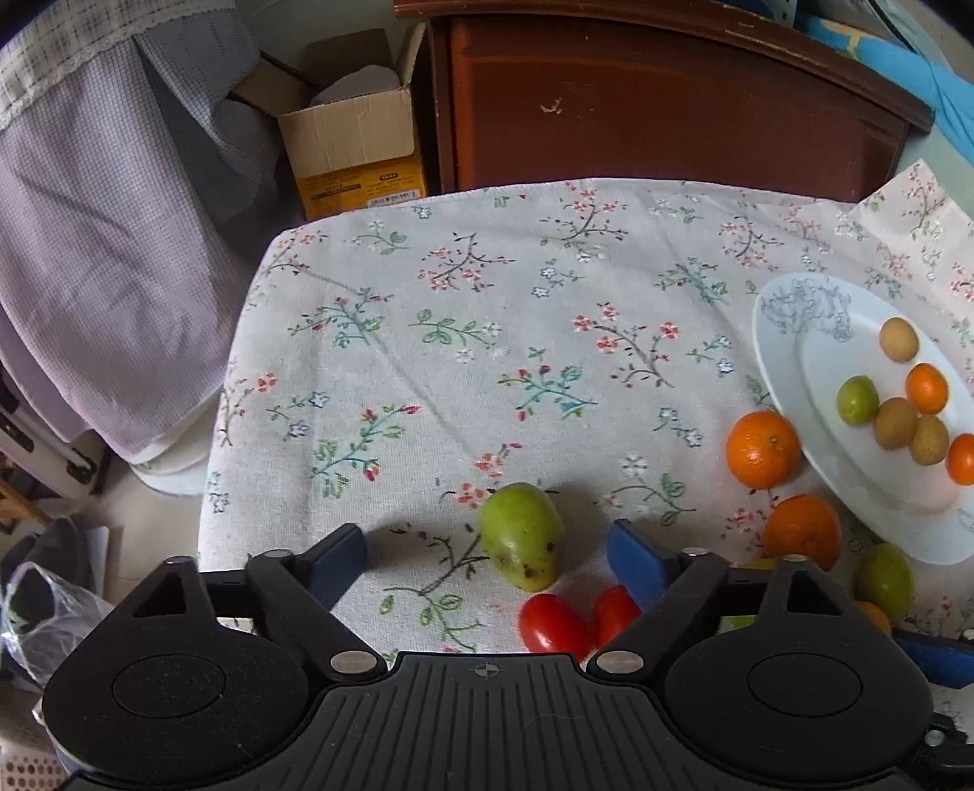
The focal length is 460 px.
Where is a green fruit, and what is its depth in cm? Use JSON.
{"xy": [522, 531], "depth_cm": 13.8}
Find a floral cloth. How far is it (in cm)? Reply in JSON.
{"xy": [427, 355], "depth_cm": 21.2}
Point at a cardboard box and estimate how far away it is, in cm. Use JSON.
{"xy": [353, 152], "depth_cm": 35.6}
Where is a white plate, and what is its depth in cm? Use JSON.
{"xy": [813, 325], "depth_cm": 21.7}
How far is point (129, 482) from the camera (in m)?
0.534
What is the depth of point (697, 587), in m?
0.080
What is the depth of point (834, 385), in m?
0.193
